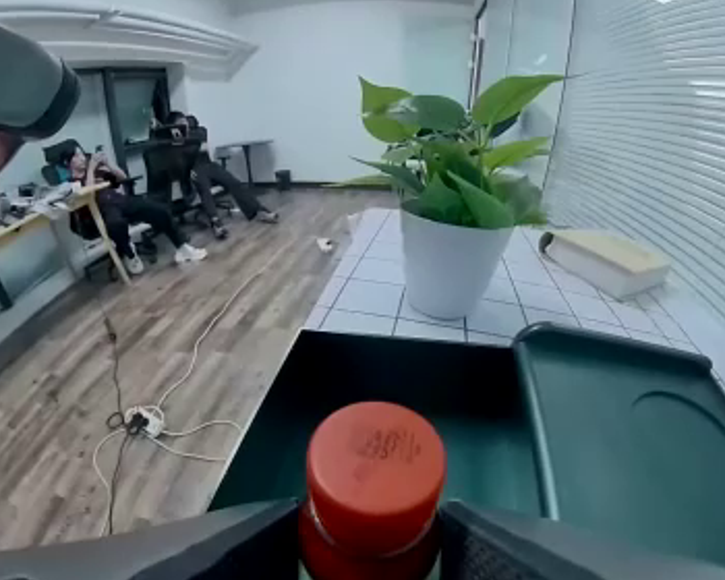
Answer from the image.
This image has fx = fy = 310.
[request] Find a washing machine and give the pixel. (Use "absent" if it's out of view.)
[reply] absent
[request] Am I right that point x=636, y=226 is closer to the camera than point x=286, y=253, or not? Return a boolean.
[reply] True
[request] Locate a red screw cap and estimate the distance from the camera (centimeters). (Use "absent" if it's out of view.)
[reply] x=373, y=467, 6.9cm
